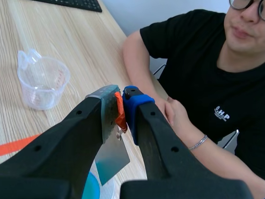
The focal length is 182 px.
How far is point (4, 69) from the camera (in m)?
0.413
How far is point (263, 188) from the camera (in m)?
0.459
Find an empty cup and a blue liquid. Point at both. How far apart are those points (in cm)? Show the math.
Empty cup: at (41, 80), depth ≈ 42.8 cm
Blue liquid: at (90, 188), depth ≈ 31.9 cm
Gap in the image plane ≈ 24.6 cm
Depth gap = 42.8 - 31.9 = 10.9 cm
Total distance = √(gap in the image plane² + depth gap²) = √(24.6² + 10.9²) = 26.9 cm
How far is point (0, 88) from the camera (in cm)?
38.2
